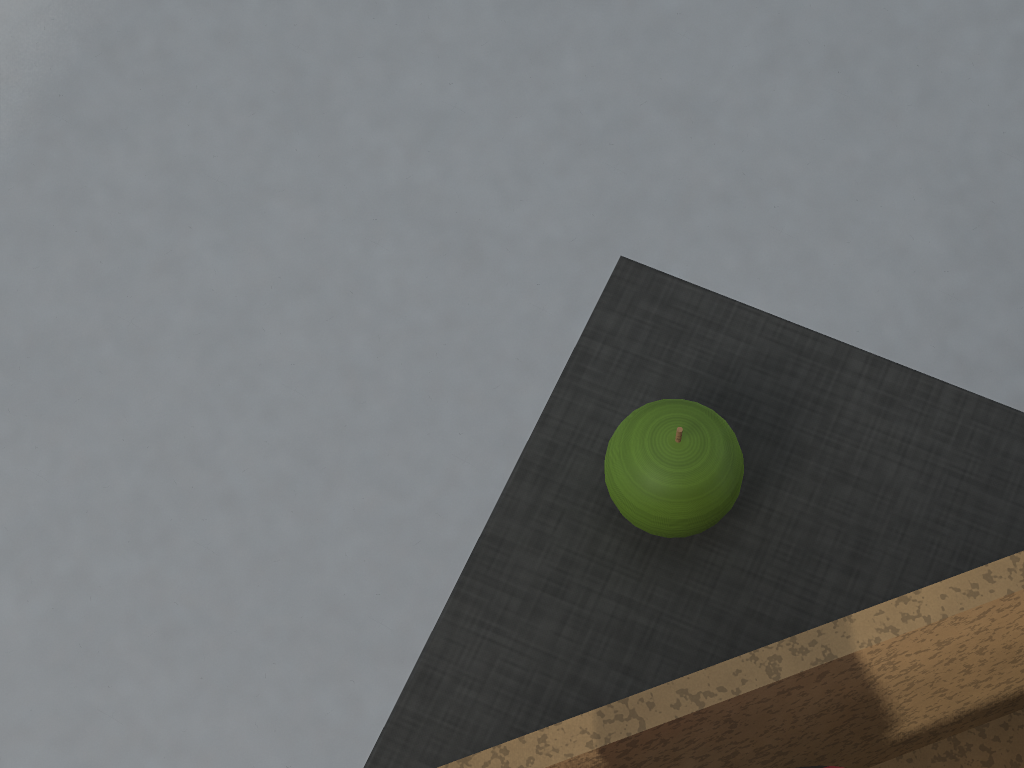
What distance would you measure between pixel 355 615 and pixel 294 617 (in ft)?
0.152

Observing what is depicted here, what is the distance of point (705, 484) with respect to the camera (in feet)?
3.081

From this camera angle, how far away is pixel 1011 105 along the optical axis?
75.61 inches

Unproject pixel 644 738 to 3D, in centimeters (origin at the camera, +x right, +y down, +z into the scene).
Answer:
(4.6, 12.2, 77.1)

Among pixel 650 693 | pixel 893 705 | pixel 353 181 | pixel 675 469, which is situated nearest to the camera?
pixel 650 693

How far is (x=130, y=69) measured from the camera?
1938mm

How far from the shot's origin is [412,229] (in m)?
1.864

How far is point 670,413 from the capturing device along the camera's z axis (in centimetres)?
94.9

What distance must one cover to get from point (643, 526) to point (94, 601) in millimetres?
851

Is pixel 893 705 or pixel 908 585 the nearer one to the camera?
pixel 893 705

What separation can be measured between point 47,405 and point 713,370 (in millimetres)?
899

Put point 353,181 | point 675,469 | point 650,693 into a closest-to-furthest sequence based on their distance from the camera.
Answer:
point 650,693 < point 675,469 < point 353,181

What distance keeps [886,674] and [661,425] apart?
0.567 ft

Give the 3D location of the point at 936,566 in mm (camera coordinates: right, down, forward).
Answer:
(185, 79, 974)

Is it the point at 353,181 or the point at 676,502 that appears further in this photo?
the point at 353,181

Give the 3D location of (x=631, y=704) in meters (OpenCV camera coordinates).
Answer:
(0.041, 0.110, 0.767)

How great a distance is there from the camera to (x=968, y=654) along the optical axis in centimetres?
83.5

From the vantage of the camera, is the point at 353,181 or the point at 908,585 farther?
the point at 353,181

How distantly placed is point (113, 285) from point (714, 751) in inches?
43.99

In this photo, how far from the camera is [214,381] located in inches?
70.81

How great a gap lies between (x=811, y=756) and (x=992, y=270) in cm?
103.5

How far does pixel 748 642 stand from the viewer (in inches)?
37.73

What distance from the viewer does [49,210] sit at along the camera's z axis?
1.872 metres
